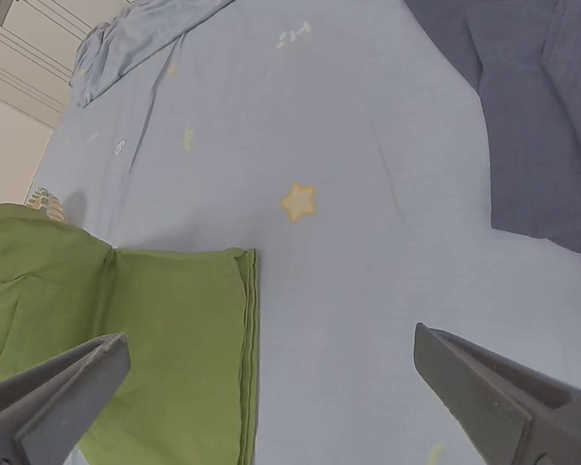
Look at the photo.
i need the depth for the spot at (184,350)
27.8 cm
For this image, is the spot at (33,51) less than 300 cm away from the camera?
Yes
The spot at (251,77) to the spot at (184,350), how far?
33.3 cm
Which one is less deep in the scene, the spot at (176,365) or the spot at (278,80)?
The spot at (176,365)
